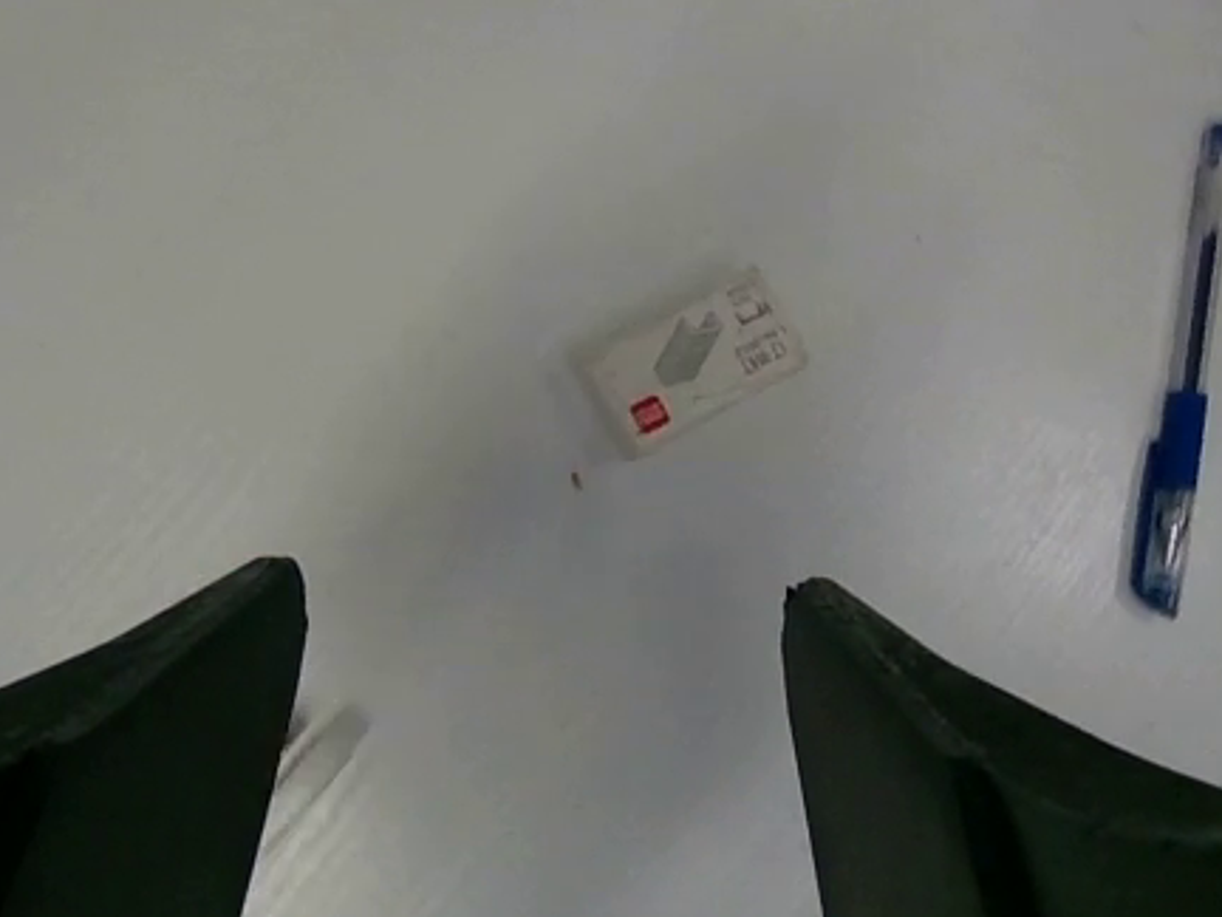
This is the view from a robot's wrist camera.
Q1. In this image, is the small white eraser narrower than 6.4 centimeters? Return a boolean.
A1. true

